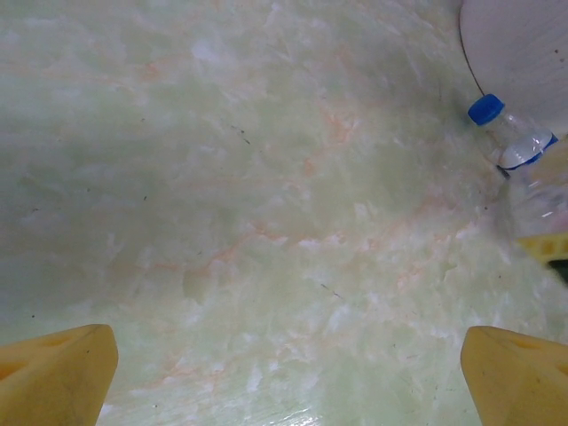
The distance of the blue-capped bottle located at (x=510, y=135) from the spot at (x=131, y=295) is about 0.40m.
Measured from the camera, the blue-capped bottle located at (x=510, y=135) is 0.38m away.
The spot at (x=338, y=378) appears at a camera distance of 0.23m.
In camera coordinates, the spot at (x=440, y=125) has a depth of 0.36m.
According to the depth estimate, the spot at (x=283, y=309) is 0.22m from the camera.
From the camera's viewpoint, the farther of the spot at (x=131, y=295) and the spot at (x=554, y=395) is the spot at (x=131, y=295).
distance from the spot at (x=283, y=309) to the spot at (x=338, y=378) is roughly 0.06m
